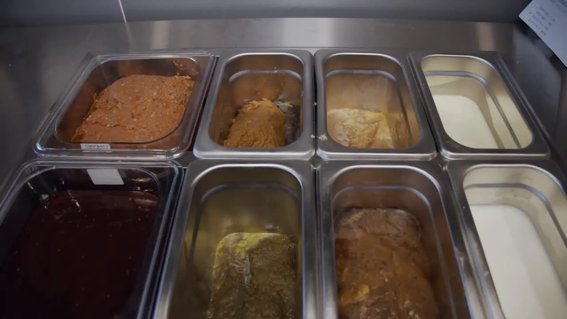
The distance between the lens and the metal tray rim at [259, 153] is 42.7 centimetres.
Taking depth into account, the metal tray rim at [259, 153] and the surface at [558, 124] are 30.5 centimetres apart.
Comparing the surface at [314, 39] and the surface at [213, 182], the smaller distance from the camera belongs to the surface at [213, 182].
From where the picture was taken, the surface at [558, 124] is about 45.2 centimetres away.
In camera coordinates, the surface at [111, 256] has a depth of 39.4 centimetres.
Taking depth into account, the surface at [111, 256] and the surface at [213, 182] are 11.1 centimetres apart.
